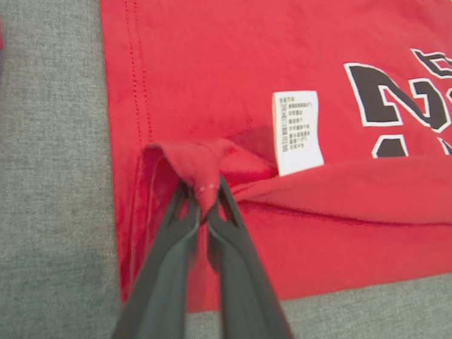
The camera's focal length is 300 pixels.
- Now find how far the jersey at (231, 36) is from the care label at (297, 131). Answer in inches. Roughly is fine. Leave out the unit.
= 3
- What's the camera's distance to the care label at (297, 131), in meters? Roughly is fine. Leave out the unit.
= 0.12
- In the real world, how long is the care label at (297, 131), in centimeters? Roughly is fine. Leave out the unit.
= 3
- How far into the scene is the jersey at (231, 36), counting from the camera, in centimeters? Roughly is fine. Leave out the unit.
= 16
